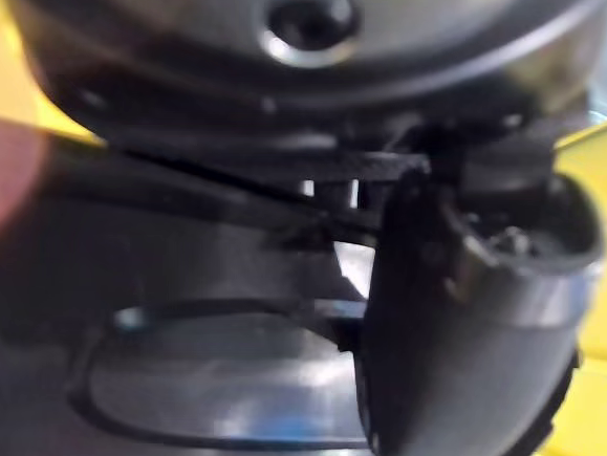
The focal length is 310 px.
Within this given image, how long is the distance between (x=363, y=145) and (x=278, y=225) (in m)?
0.062

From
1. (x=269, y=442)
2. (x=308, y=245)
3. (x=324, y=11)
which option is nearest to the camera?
(x=324, y=11)

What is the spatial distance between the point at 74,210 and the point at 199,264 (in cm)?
3.4

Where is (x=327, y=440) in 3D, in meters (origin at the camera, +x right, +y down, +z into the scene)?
(0.007, 0.062, 0.088)

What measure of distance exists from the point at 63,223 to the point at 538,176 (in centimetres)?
10.4

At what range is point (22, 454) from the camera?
72 millimetres

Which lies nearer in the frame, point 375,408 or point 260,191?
point 375,408

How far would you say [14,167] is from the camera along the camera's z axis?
8.3cm

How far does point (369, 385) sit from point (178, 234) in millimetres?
63

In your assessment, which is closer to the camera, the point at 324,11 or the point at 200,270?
the point at 324,11

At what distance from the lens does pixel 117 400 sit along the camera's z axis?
0.082 metres

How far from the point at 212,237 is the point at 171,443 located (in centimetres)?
5.6

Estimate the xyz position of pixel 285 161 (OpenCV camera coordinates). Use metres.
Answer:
(-0.003, -0.013, 0.062)

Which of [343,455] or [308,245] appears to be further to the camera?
[308,245]

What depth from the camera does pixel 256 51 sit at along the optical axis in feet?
0.131

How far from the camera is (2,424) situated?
0.072 m

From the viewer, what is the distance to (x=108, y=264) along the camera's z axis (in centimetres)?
8.5

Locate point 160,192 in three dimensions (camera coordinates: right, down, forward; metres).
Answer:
(-0.039, -0.010, 0.088)

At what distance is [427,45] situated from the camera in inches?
1.91

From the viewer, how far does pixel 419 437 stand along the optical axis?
58 millimetres

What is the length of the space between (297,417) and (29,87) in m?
0.167

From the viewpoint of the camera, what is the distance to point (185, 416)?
0.084m

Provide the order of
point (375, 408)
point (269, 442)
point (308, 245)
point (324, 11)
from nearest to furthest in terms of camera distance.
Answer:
point (324, 11) < point (375, 408) < point (269, 442) < point (308, 245)
